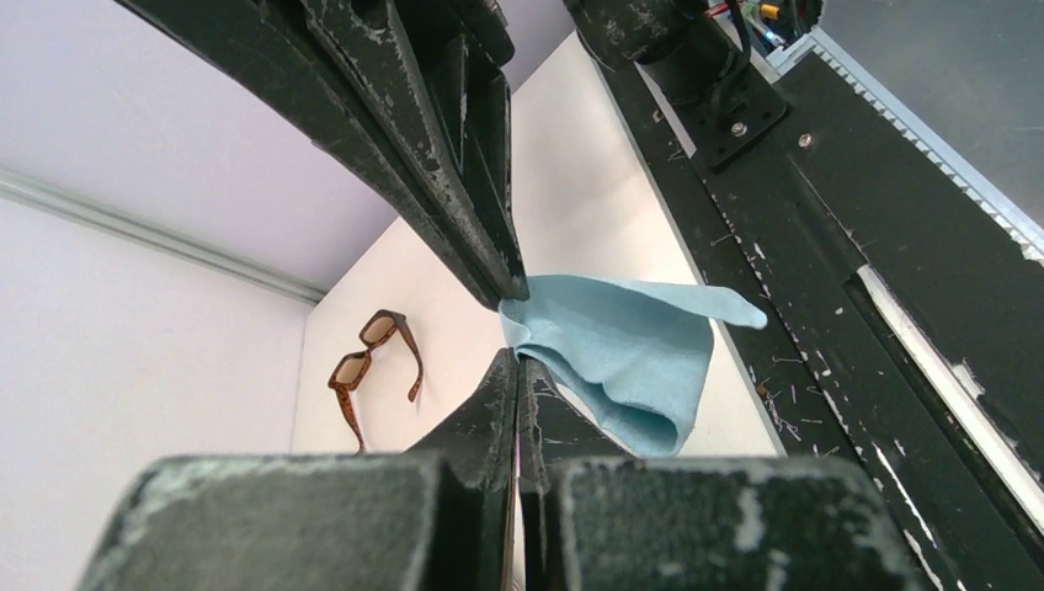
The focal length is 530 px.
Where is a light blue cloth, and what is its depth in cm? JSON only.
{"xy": [618, 335], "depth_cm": 14.8}
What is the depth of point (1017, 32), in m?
0.30
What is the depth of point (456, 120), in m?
0.15
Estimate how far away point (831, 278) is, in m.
0.33
